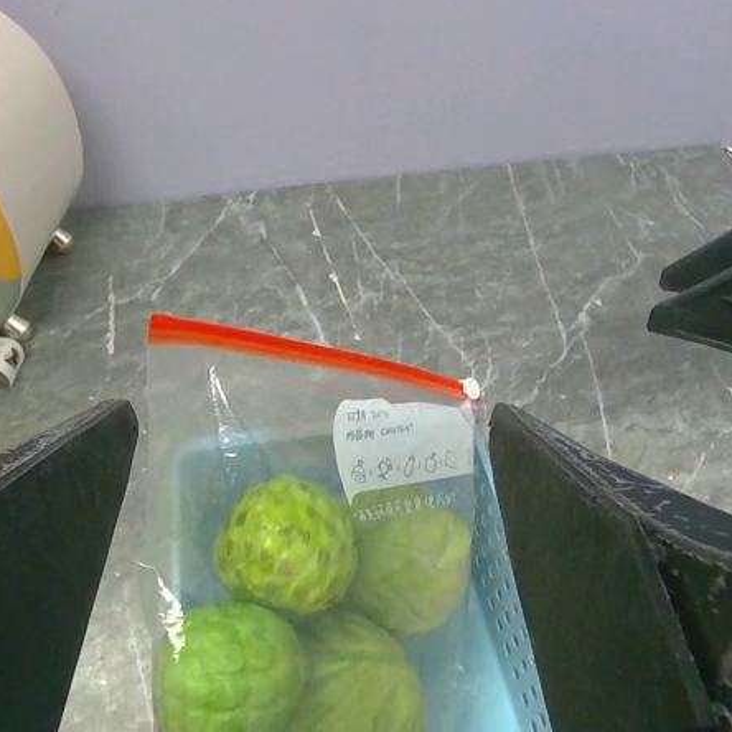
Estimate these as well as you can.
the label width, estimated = 4.5 cm
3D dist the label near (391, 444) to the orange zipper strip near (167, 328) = 14.5 cm
